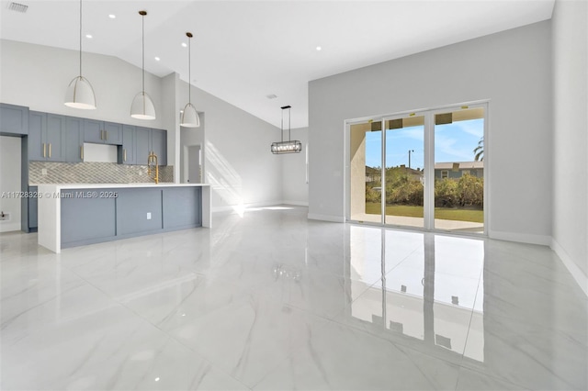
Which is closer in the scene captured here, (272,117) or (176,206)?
(176,206)

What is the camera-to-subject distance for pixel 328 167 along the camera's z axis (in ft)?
22.6

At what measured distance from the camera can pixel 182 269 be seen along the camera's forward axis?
325 centimetres

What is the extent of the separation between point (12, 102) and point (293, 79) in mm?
5700

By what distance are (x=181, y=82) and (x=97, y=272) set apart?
21.1 ft

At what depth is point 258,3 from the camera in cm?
462

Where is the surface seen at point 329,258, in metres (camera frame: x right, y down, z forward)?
(0.45, 0.80, 3.73)

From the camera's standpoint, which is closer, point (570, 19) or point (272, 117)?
point (570, 19)

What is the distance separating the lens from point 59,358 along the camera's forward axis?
162cm

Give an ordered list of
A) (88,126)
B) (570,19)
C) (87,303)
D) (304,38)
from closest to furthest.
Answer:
(87,303), (570,19), (304,38), (88,126)

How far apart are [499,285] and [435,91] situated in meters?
3.90

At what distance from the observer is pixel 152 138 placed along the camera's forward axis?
771 centimetres

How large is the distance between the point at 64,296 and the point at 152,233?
2.91 m

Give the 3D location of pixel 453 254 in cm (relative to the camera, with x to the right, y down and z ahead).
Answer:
(212, 79, 390)

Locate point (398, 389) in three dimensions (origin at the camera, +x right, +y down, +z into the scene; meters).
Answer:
(0.49, 0.91, 1.38)

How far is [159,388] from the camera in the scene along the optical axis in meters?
1.38

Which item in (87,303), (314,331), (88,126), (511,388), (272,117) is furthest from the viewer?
(272,117)

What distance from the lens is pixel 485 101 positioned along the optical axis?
496 centimetres

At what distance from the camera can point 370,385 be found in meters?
1.41

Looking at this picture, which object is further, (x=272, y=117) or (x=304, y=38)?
(x=272, y=117)

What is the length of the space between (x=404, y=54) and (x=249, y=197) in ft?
21.8

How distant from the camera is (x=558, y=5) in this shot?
381 cm

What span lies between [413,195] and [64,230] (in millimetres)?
5954
